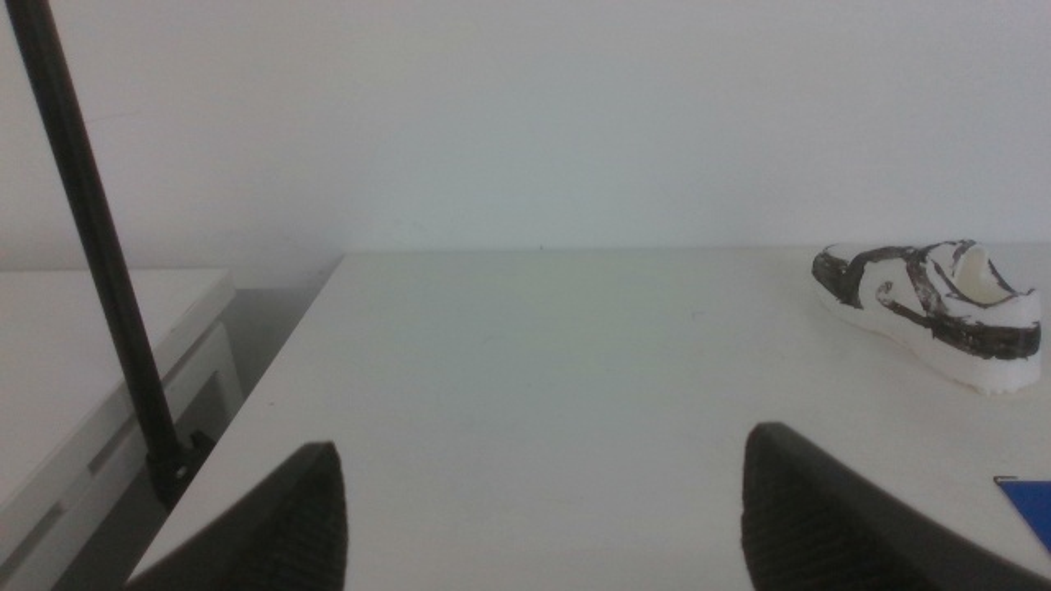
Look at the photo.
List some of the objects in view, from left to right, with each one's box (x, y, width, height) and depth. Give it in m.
black metal pole: [7, 0, 197, 507], 0.481 m
black and white shoe: [813, 240, 228, 154], 0.436 m

